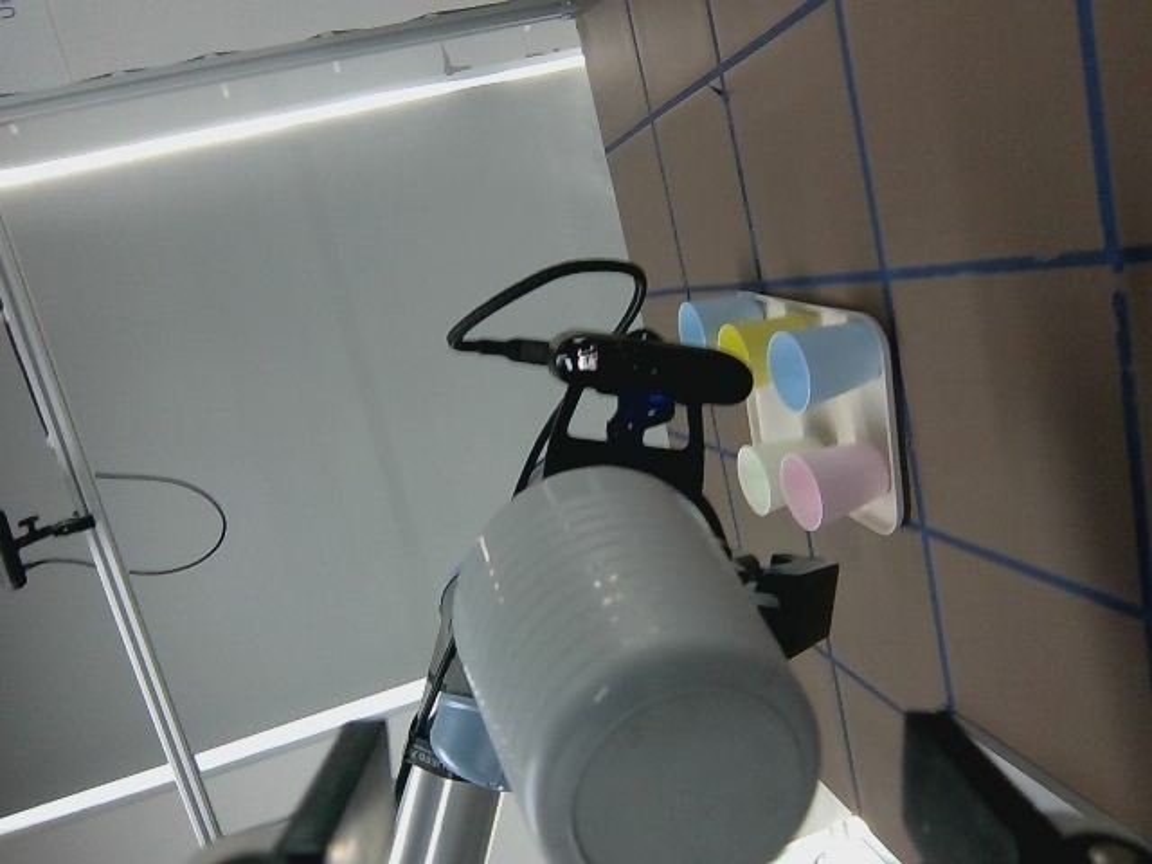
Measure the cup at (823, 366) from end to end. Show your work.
Actual size: about 10.2 cm
Edge pixels: (772, 375), (882, 356)
Size in pixels = sqrt((882 - 772)^2 + (375 - 356)^2) = 112 px
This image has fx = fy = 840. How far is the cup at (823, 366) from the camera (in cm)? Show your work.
Depth = focal length * actual size / size in pixels = 840 * 10.2 / 112 = 76.5 cm
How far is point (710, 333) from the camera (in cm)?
94.5
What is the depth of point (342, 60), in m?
1.340
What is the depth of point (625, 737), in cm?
18.7
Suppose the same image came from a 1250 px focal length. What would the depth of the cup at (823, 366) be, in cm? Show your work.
Depth = focal length * actual size / size in pixels = 1250 * 10.2 / 112 = 113.8 cm
